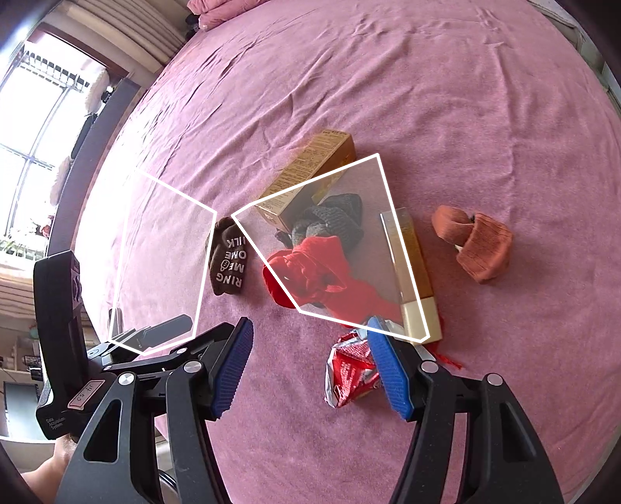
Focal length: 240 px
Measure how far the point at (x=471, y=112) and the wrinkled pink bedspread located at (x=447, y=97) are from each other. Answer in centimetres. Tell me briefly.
3.8cm or so.
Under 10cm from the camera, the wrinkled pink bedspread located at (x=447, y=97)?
No.
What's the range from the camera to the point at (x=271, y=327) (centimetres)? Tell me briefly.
Its depth is about 24.9cm.
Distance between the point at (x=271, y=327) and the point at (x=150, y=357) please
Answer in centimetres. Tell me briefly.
That's roughly 28.0cm.
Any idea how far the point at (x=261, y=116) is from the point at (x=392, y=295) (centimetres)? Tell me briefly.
It comes to 33.3cm.
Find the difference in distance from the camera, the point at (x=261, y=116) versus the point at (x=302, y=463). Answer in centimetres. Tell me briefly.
I'd say 13.3cm.
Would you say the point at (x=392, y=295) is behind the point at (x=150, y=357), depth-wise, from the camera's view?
No.
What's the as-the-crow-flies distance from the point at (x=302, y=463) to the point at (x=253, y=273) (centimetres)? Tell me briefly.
23.7cm or so.
